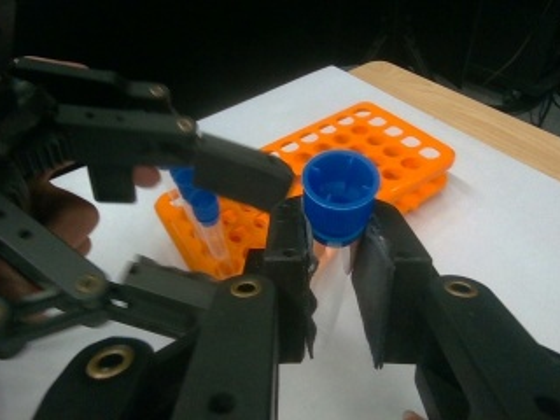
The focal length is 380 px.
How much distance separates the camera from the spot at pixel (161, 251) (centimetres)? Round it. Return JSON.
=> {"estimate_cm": 35}
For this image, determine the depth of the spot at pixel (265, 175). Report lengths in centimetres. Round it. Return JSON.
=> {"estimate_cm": 15}
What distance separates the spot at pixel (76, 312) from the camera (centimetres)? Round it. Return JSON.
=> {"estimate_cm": 11}
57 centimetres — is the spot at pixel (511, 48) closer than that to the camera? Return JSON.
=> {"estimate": false}
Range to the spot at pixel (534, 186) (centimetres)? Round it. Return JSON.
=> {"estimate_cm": 35}
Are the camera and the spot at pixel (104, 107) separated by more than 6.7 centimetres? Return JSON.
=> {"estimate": true}
